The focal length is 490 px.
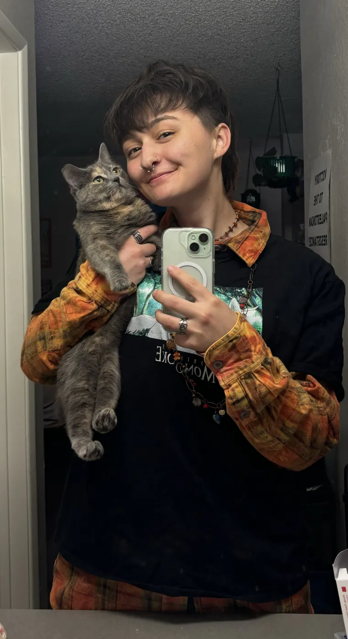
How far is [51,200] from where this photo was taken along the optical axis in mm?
797

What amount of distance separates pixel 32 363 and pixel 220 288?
282 millimetres

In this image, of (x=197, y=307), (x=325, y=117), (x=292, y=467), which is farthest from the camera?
(x=325, y=117)

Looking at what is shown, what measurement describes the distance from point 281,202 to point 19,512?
0.69 metres

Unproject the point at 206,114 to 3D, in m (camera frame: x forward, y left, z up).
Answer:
(0.64, -0.04, 0.27)

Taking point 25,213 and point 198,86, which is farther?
point 25,213

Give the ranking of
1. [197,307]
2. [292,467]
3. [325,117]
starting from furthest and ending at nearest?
[325,117], [292,467], [197,307]

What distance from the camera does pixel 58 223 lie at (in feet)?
2.61

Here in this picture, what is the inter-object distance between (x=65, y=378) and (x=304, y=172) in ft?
1.63

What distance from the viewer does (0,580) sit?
2.84 ft

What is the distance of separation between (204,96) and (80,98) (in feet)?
0.82

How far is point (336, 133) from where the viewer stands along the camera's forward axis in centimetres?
73

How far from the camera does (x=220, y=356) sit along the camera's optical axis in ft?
1.71

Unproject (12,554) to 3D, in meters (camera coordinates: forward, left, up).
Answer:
(0.86, 0.29, -0.42)

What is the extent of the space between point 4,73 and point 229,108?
38cm

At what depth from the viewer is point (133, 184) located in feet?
2.33

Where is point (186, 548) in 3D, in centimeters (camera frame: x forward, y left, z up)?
(66, -2, -31)

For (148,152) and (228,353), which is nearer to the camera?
(228,353)

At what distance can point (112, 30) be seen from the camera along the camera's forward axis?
0.78m

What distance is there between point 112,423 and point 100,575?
0.23 m

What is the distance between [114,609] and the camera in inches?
26.6

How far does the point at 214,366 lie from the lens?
53cm

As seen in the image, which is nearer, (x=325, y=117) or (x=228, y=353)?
(x=228, y=353)
